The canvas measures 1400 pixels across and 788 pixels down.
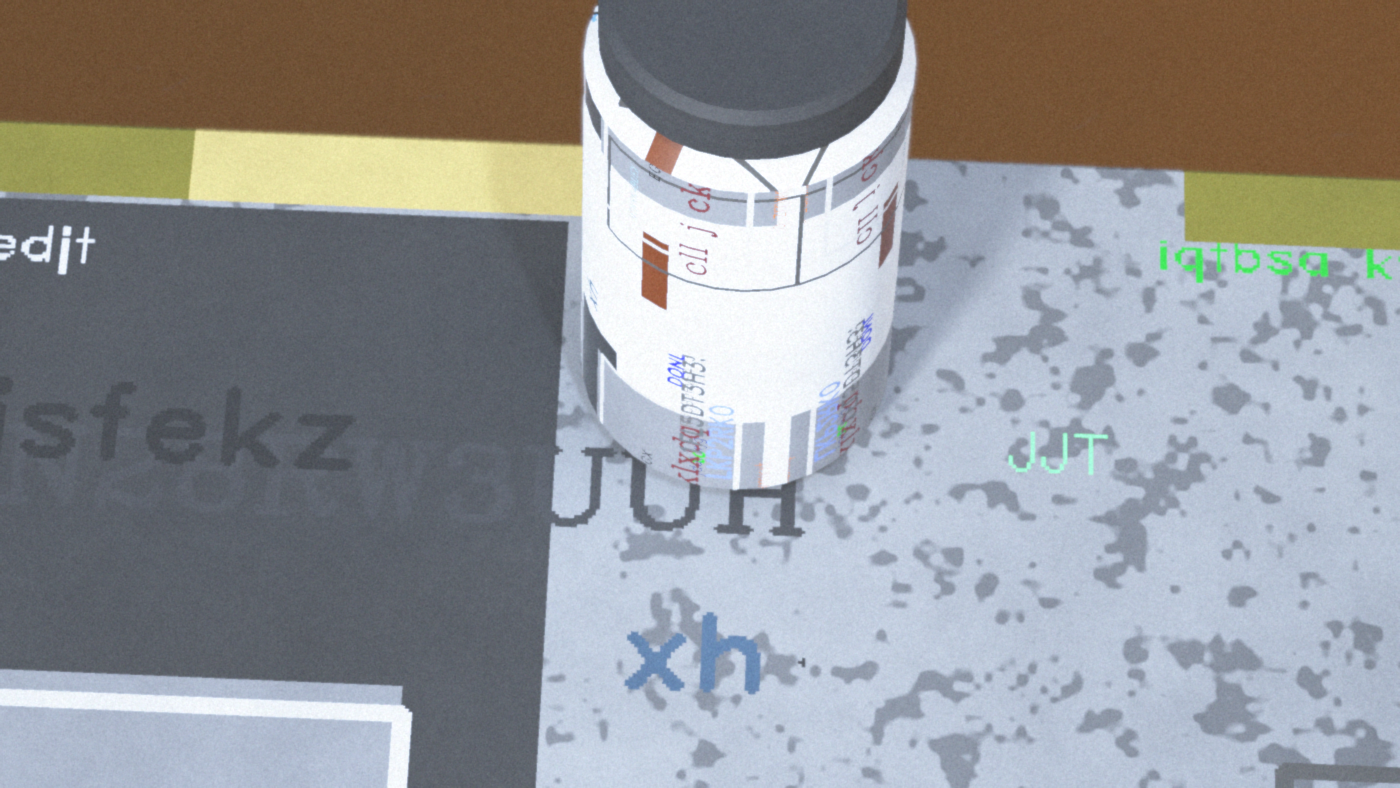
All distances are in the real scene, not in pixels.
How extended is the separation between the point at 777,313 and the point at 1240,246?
5.48 inches

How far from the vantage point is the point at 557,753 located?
115.6cm

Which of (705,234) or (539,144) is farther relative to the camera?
(539,144)

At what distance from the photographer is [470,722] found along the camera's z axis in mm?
1159

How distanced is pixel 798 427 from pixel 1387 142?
0.959 metres

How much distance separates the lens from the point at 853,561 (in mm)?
1182

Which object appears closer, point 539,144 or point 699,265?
point 699,265

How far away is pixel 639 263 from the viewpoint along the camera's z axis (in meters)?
1.129

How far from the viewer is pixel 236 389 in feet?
3.942

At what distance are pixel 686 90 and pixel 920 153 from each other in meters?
1.007

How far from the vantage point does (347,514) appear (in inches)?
46.67

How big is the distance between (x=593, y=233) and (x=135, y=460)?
116 millimetres

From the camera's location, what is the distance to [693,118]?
1084mm

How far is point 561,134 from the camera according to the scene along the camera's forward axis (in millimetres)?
2088

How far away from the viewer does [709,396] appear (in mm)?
1156

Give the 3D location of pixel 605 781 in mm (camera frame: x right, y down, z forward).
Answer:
(-19, 77, 1152)

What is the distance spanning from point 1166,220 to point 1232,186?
0.017 metres

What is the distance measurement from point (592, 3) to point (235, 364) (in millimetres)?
928

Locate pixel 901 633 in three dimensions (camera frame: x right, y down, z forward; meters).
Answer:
(0.041, 0.049, 1.173)

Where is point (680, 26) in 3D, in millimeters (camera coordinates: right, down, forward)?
(-4, -69, 1092)
